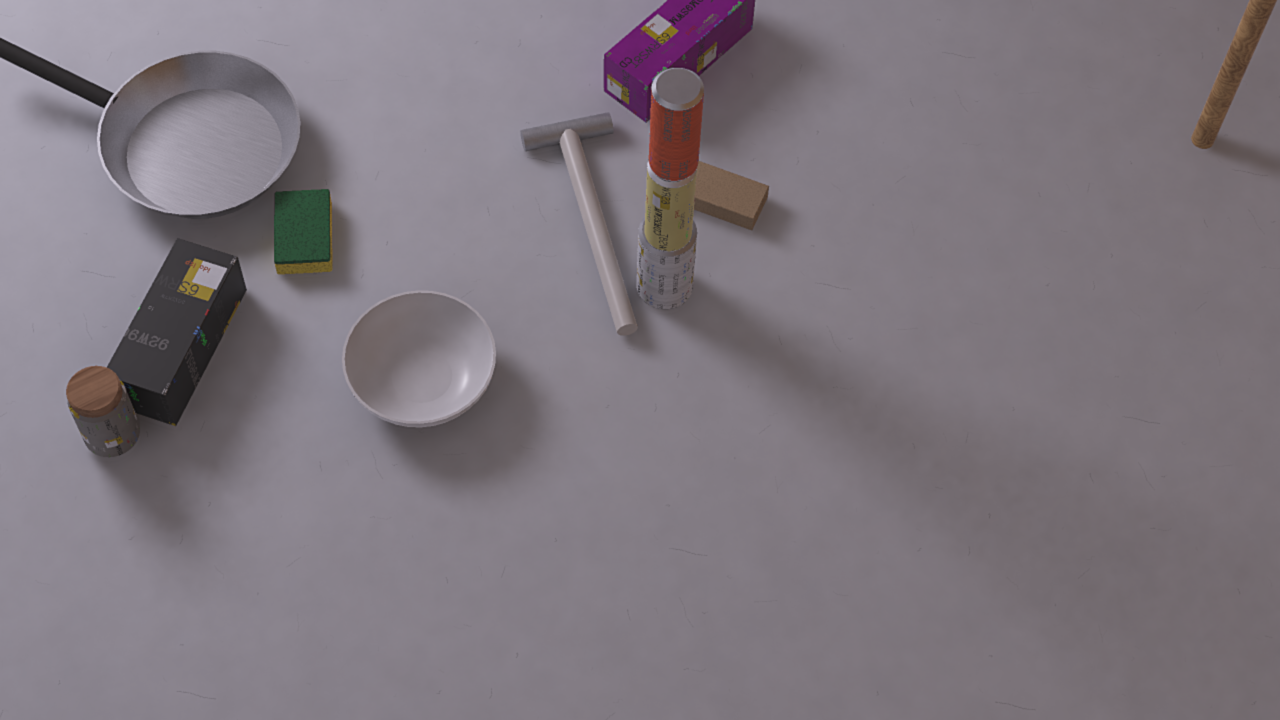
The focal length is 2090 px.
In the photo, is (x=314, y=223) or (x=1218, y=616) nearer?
(x=1218, y=616)

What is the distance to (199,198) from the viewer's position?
8.164 feet

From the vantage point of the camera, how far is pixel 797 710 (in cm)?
219.1

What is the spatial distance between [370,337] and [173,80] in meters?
0.448

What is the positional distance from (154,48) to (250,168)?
228 mm

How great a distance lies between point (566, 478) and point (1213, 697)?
28.82 inches

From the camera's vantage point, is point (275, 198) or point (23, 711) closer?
point (23, 711)

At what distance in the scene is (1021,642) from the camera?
223.4cm

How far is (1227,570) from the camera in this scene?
2281 millimetres

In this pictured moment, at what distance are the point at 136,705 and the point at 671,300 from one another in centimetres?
74.3

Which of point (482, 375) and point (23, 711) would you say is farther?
point (482, 375)

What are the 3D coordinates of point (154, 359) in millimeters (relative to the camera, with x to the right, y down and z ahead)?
(-534, -1, 2300)

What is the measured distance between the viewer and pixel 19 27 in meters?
2.614

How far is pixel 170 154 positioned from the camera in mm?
2519

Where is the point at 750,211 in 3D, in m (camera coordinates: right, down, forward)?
(0.131, -0.175, 2.469)

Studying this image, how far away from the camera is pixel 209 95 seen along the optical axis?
2.563 metres

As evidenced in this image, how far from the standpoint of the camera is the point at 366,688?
2.194 meters
